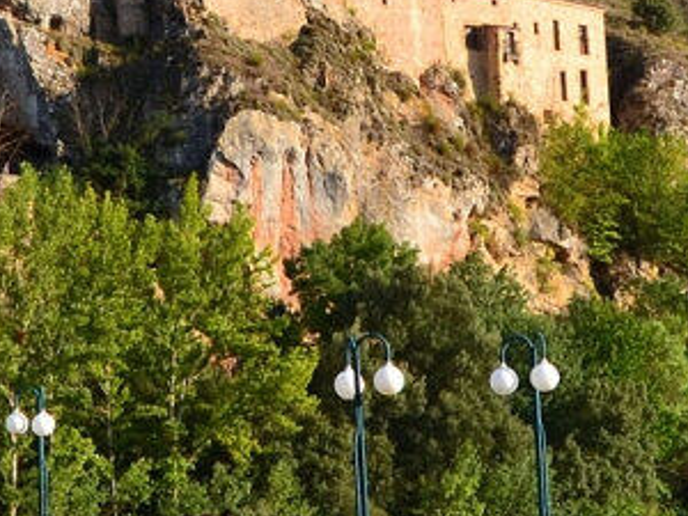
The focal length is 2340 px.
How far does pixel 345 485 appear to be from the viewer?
187 feet

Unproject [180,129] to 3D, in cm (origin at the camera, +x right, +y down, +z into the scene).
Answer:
(-530, -415, 7547)

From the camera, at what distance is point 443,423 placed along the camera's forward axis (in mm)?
58614

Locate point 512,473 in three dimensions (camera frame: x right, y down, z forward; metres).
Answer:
(4.15, 5.32, 58.41)

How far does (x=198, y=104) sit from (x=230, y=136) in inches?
71.8

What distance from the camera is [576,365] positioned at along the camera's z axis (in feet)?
211

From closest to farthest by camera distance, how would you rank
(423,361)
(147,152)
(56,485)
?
(56,485) < (423,361) < (147,152)

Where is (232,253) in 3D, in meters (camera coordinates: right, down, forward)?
(-2.91, -0.12, 61.12)

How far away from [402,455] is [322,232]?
18.6m

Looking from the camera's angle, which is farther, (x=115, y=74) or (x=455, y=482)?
(x=115, y=74)

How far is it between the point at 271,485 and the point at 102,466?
13.8ft

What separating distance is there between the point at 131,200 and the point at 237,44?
29.2 ft

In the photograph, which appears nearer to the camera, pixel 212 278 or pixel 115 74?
pixel 212 278

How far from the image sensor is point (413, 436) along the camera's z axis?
192 feet

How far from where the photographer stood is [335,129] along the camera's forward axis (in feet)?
258

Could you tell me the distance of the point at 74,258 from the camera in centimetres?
5745

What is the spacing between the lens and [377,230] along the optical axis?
223 feet

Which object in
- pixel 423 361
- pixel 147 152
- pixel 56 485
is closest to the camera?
pixel 56 485

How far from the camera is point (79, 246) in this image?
191 ft

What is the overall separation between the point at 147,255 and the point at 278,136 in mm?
17397

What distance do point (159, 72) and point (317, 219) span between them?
734 cm

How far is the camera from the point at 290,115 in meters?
76.7

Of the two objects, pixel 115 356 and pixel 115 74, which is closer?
pixel 115 356
